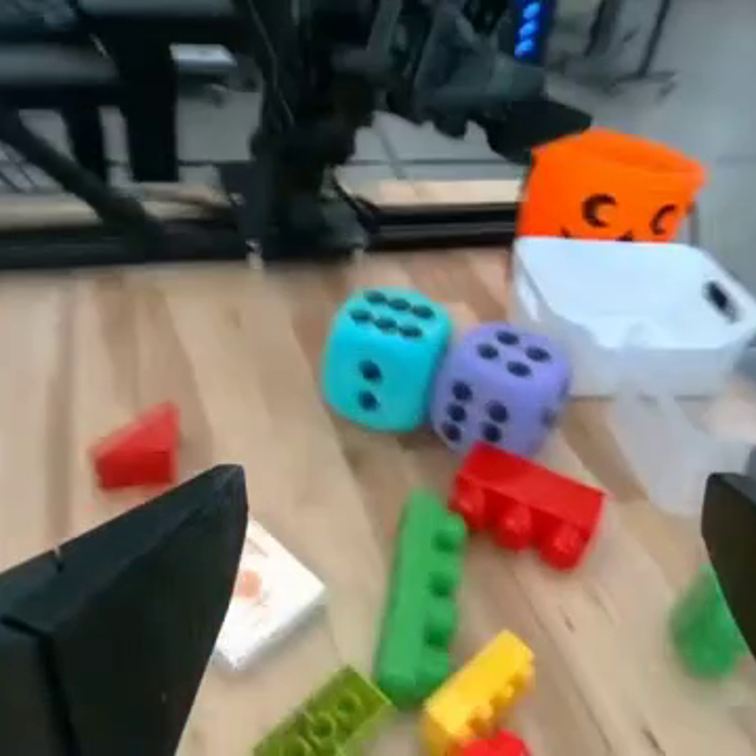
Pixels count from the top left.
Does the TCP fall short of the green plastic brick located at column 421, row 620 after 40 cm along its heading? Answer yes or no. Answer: No.
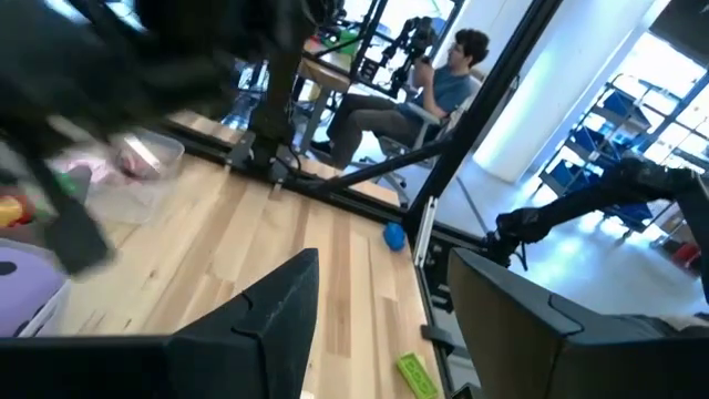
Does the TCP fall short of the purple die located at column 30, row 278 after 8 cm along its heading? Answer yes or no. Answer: Yes.
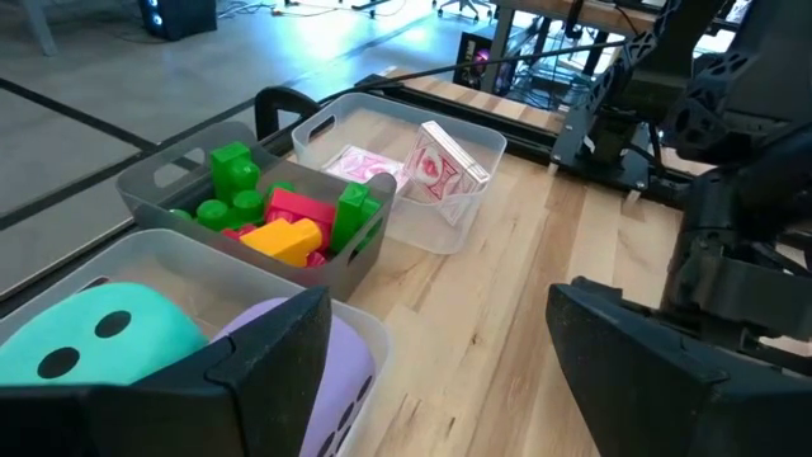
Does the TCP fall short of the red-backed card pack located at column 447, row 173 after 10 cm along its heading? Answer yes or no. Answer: Yes.
